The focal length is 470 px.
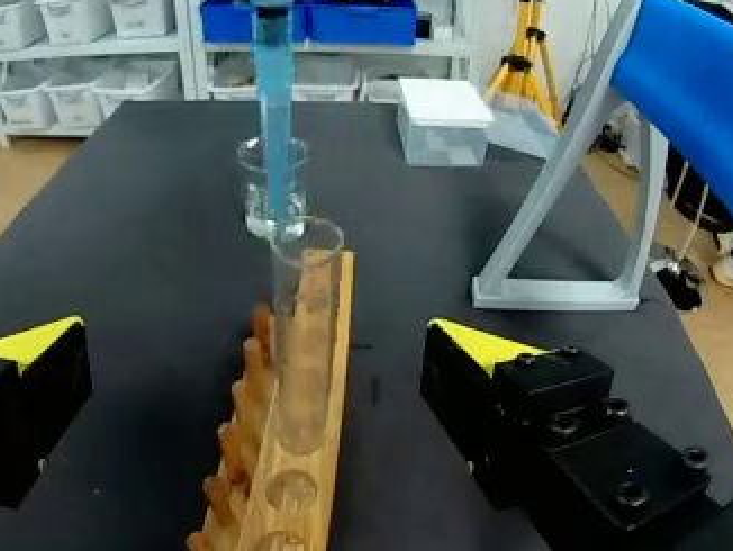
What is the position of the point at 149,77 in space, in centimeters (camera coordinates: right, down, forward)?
(-96.1, -86.9, 182.3)

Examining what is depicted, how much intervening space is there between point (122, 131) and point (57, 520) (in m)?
0.55

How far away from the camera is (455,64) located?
212.6 centimetres

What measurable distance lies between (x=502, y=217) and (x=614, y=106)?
0.23 m

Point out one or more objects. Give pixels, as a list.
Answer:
- tube [306,333]

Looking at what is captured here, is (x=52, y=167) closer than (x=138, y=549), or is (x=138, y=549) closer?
(x=138, y=549)

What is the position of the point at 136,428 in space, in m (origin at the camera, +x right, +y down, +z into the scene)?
(-0.148, 0.113, 0.287)

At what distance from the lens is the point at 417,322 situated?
389 millimetres

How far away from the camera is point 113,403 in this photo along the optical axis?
29.7 centimetres

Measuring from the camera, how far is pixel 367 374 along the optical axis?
347mm

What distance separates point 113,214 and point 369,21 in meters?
1.46

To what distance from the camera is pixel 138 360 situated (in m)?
0.33

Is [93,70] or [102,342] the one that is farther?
[93,70]

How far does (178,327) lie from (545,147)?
47.7 centimetres

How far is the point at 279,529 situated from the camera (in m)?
0.18

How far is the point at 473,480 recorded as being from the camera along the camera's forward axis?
0.29 metres

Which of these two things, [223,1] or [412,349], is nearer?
[412,349]

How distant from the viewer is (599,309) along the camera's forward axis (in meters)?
0.40
